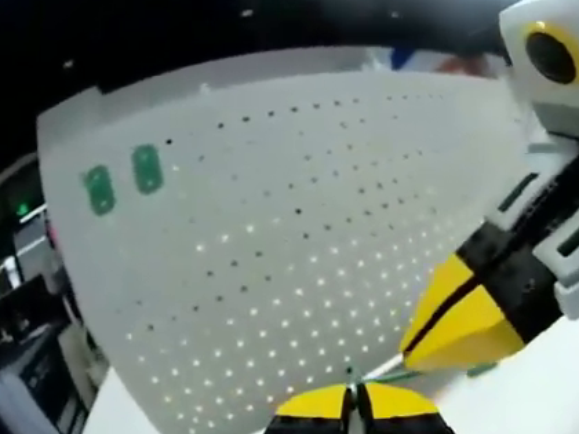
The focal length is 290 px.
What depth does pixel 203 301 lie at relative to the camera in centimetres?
26.6

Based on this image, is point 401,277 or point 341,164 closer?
point 341,164

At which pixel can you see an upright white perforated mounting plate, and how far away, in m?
(305, 255), 0.298 m

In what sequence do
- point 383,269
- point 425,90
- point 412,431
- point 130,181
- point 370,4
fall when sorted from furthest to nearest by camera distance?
point 370,4
point 425,90
point 383,269
point 130,181
point 412,431

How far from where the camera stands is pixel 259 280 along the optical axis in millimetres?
283

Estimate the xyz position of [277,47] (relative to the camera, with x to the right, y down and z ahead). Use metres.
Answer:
(-0.211, -1.821, 2.789)

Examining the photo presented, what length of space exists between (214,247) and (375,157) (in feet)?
0.665

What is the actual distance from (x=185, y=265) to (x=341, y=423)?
0.727 feet

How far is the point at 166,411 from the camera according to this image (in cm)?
24.6

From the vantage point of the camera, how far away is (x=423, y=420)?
0.202ft

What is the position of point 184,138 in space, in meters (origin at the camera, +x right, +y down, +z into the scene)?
(-0.102, -0.075, 0.260)

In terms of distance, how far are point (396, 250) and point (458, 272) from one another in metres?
0.237

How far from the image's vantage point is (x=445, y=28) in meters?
2.783

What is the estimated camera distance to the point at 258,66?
281.0 cm

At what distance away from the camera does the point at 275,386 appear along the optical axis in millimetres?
285

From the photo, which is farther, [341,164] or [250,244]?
[341,164]

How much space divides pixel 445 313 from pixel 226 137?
0.243 meters

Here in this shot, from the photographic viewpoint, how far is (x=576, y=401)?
129mm
